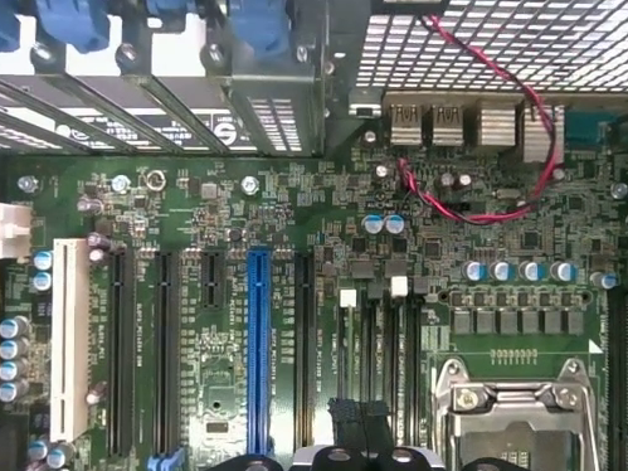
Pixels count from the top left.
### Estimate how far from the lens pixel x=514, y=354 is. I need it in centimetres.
22.3 cm.

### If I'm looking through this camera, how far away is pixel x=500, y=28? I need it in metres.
0.132 m.

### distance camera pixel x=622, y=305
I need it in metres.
0.219 m.

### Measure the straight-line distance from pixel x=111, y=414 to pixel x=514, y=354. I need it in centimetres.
18.1 cm.

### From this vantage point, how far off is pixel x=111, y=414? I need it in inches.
8.6 in.

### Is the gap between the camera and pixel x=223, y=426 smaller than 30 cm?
Yes.

